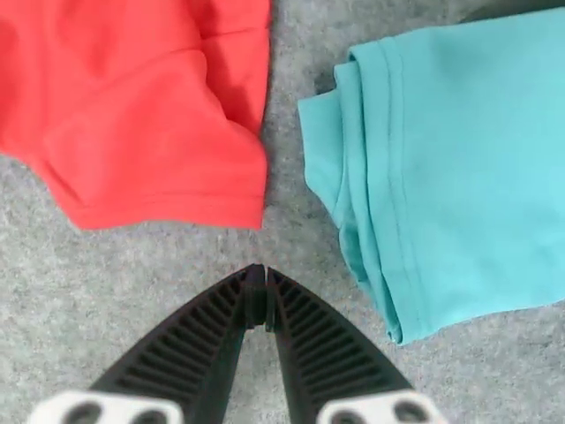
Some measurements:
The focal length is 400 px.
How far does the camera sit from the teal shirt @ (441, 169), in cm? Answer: 18.8 centimeters
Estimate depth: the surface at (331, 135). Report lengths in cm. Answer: 18.2 centimeters
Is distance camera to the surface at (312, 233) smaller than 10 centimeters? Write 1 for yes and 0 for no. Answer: 0
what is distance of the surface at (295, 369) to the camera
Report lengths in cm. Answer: 8.8 centimeters
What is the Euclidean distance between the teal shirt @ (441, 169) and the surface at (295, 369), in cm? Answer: 13.4 centimeters
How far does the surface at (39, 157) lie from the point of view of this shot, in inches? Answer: 8.4 inches
